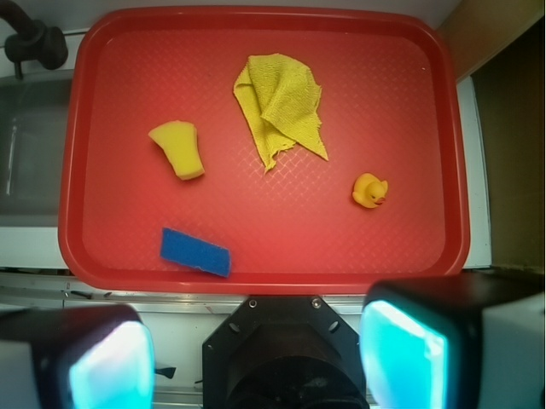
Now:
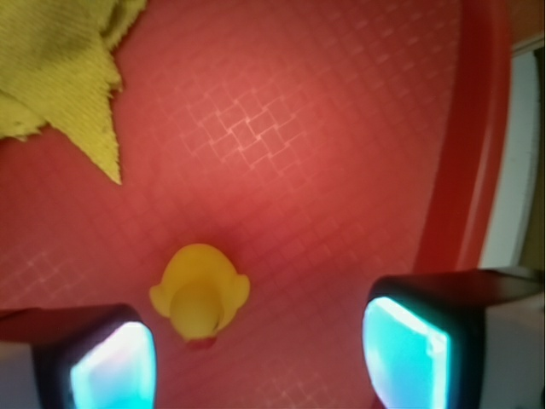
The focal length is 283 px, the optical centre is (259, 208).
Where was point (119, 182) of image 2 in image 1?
[328, 159]
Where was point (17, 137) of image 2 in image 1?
[284, 150]
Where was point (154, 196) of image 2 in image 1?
[340, 162]
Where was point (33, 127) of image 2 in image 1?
[291, 145]
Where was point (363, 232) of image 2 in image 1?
[420, 160]
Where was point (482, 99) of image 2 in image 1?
[448, 100]
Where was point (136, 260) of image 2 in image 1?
[339, 188]
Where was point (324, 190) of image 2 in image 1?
[401, 147]
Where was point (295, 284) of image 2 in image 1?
[401, 186]
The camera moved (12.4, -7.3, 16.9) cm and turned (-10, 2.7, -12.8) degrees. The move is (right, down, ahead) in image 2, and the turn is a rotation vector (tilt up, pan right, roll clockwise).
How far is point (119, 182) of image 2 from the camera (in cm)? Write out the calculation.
In image 1: (328, 159)
Lens distortion: small
Corrected for the turn = (328, 159) rotated by (10, -2.7, 12.8) degrees = (332, 123)
Shift in x = 332 - 119 = 213 px
Pixels from centre = 332 - 259 = 73 px
Depth = (focal length * move right - pixels from centre * move ahead) / shift = (283 * 12.4 - 73 * 16.9) / 213 = (3509.2 - 1233.7) / 213 = 2275.5 / 213 = 10.7 cm
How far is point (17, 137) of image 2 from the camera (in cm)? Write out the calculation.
In image 1: (284, 150)
Lens distortion: too large to triangulate
Estimated depth ~ 10.2 cm
